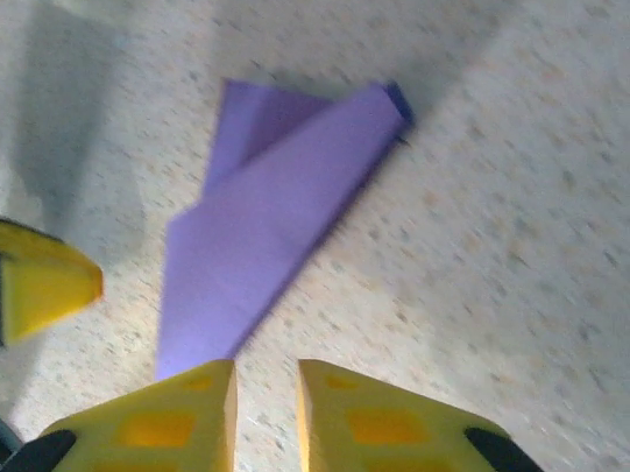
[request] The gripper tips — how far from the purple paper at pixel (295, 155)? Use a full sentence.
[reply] The Euclidean distance from the gripper fingertips to the purple paper at pixel (295, 155) is 3.7 in.
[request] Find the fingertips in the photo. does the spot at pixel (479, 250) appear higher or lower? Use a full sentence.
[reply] In the photo, the spot at pixel (479, 250) appears higher than the fingertips.
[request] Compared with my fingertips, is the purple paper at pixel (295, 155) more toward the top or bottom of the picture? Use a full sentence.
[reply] The purple paper at pixel (295, 155) is nearer the top of the picture than the fingertips.
